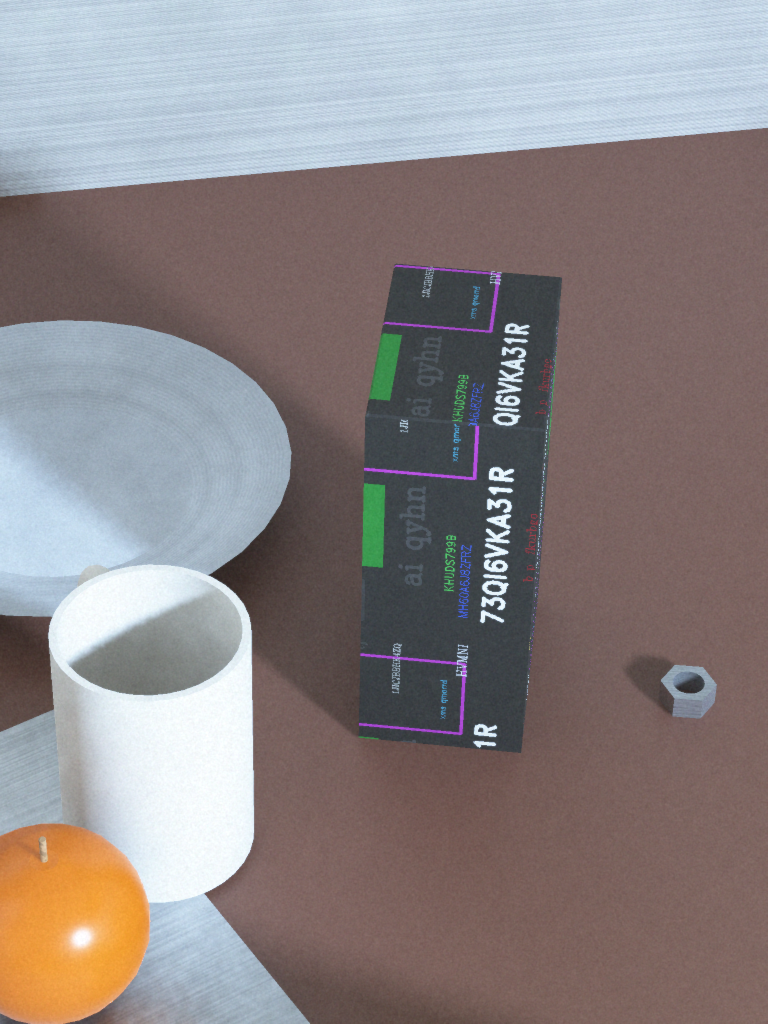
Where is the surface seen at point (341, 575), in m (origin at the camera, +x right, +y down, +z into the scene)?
(-0.018, 0.026, 1.150)

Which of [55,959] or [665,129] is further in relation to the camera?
[665,129]

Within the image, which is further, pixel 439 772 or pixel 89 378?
pixel 89 378

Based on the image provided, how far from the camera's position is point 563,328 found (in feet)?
4.219

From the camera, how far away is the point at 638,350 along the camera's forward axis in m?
1.274

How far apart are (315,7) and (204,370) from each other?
211mm

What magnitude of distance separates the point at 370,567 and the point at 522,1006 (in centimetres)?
16.9

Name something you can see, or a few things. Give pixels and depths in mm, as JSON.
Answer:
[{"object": "nut", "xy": [689, 682], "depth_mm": 1098}]

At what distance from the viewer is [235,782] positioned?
3.244 feet

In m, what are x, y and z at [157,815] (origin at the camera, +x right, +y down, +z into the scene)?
(-0.080, 0.107, 0.976)

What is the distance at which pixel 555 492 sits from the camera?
3.917 ft

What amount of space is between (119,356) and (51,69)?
0.169 meters

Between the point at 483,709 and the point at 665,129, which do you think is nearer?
the point at 483,709

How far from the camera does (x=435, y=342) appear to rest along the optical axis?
100.6cm

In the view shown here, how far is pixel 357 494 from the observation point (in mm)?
1190

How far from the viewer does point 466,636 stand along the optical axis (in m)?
1.035

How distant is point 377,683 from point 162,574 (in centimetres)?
10.8

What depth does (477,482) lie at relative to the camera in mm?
986
